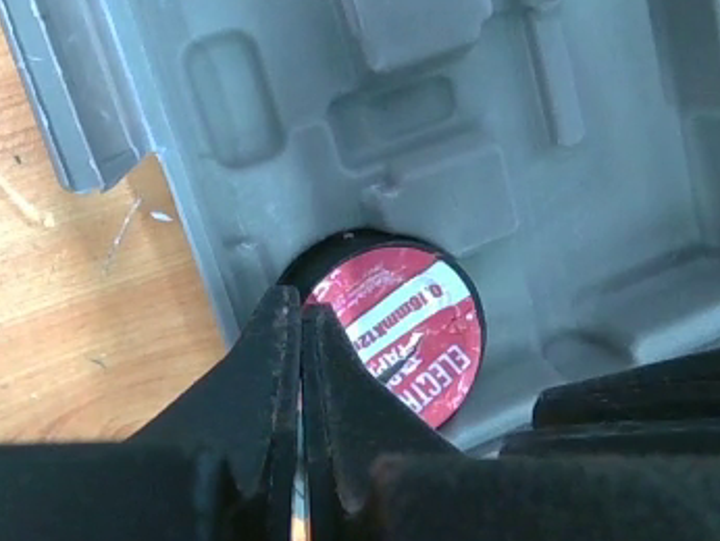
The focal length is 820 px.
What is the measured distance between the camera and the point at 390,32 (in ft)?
0.480

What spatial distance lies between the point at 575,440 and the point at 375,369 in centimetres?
4.7

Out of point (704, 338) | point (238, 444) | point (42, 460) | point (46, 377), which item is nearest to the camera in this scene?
point (42, 460)

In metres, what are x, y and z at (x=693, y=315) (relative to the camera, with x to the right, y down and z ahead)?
(0.072, 0.009, 0.181)

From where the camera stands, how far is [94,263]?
15.7cm

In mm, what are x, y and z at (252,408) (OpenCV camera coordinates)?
(-12, 16, 93)

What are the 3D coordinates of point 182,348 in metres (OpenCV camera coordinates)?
(-0.037, 0.016, 0.167)

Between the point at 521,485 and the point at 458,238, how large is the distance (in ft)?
0.426

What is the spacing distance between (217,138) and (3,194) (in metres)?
0.042

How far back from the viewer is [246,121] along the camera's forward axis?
150mm

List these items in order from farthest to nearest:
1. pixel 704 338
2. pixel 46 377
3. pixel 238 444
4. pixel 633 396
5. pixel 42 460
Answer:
pixel 704 338 > pixel 46 377 > pixel 633 396 > pixel 238 444 > pixel 42 460

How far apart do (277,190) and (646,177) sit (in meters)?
0.086

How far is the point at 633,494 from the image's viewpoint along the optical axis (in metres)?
0.035

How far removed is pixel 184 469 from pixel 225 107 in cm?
11.9

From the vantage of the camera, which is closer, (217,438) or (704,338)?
(217,438)

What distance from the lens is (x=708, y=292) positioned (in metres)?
0.185

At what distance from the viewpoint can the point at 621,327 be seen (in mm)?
182

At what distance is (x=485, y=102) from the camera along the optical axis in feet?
0.550

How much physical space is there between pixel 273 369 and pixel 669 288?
11.5 centimetres

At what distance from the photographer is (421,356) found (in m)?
0.163

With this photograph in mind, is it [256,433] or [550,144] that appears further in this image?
[550,144]

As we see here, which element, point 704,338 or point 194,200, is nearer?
point 194,200

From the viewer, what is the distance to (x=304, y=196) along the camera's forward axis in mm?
156
